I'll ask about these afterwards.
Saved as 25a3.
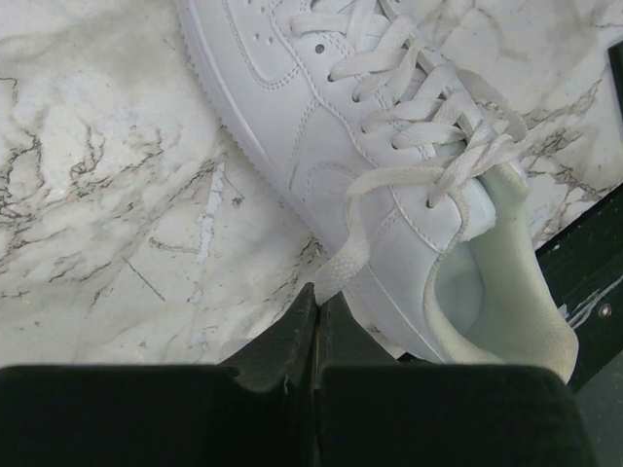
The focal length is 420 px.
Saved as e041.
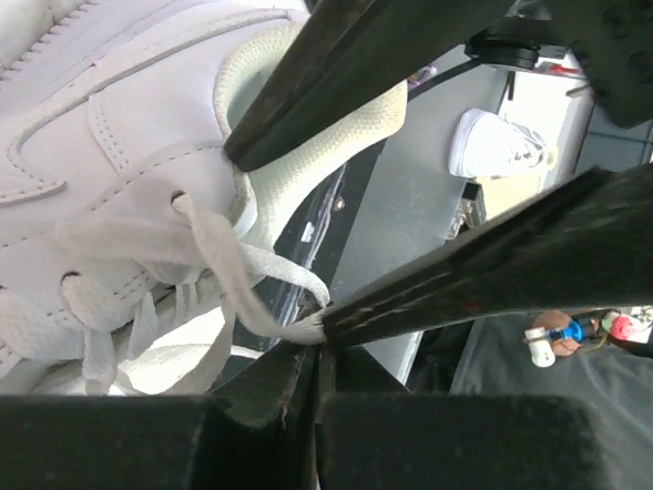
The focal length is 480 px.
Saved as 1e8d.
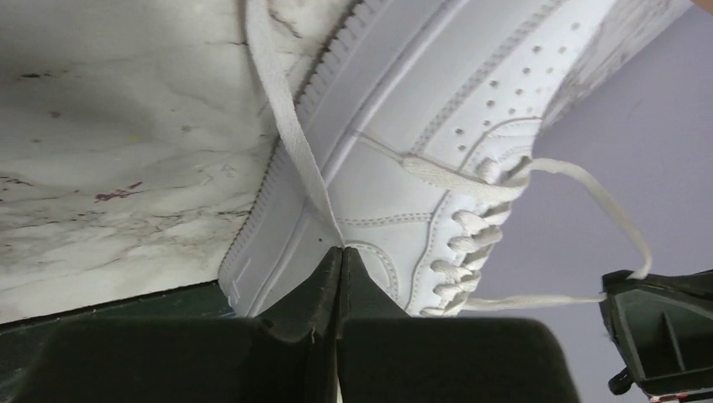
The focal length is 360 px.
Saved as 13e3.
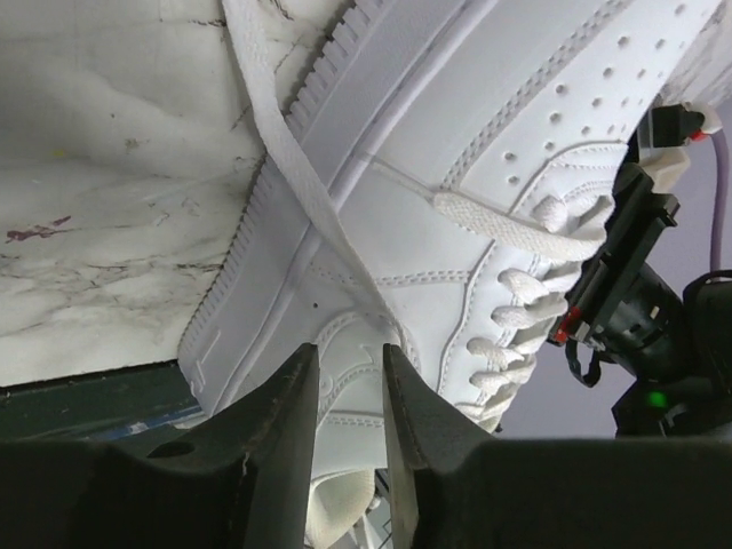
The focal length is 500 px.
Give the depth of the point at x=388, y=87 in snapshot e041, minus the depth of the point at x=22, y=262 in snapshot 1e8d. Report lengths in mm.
-21 millimeters
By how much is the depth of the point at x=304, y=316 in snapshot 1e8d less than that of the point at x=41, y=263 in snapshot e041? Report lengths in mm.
21 millimeters
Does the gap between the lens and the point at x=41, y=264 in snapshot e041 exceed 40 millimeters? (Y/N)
Y
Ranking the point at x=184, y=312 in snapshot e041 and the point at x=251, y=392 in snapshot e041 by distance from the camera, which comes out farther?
the point at x=184, y=312 in snapshot e041
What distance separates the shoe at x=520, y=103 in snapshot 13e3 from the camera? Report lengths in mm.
121 millimeters
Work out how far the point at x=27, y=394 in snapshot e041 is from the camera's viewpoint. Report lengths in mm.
104 millimeters
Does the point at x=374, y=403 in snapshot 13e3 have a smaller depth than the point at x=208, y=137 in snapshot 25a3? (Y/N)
Y
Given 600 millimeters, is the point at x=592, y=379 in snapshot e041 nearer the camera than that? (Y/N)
N
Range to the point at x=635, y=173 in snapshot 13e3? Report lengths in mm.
251 millimeters
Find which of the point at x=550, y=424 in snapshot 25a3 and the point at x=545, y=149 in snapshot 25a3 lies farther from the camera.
the point at x=545, y=149 in snapshot 25a3
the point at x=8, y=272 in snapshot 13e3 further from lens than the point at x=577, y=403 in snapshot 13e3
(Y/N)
N
